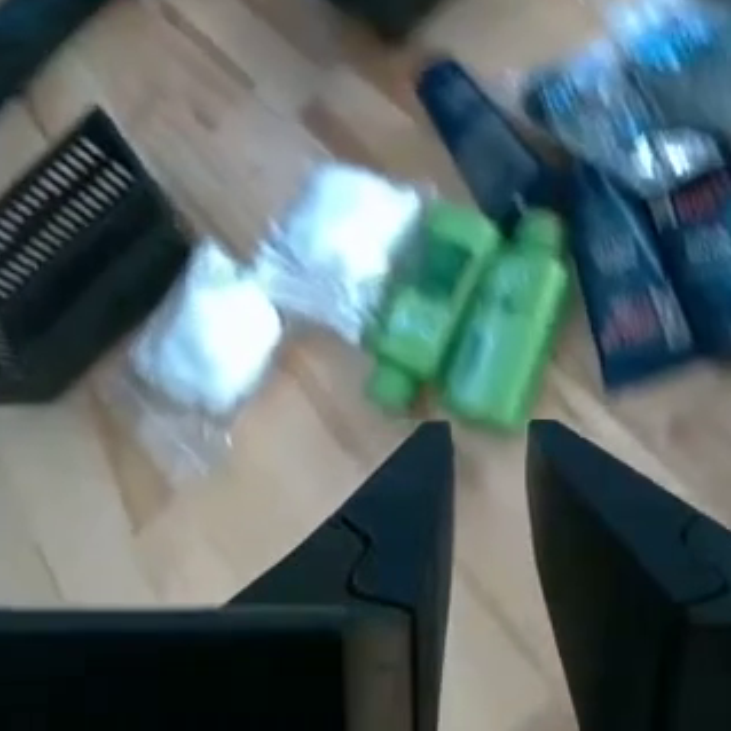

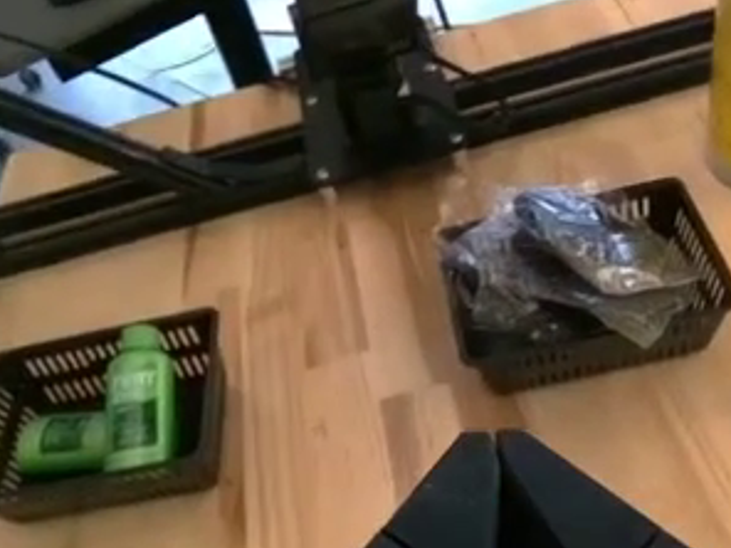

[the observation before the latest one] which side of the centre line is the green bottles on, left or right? right
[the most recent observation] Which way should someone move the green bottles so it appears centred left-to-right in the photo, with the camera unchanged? right
